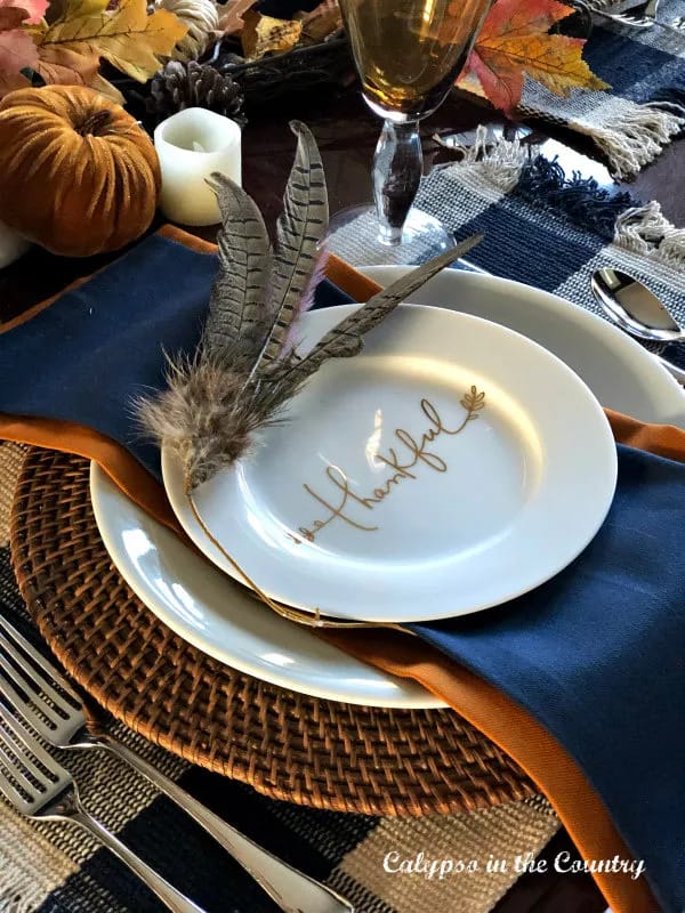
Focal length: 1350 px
estimated depth of the woven rattan charger - 560 millimeters
the pinecone depth estimate - 904 millimeters
the pheasant feather located at (260, 324) z distance from camera - 654 millimeters
the striped feather located at (297, 242) depth from viewpoint - 673 millimeters
range offset pixel (642, 38) behind pixel (588, 290) - 284 millimeters
distance camera to pixel (0, 651) - 612 millimeters
the white pillar candle depth - 832 millimeters
pixel (111, 578) camera range - 594 millimeters
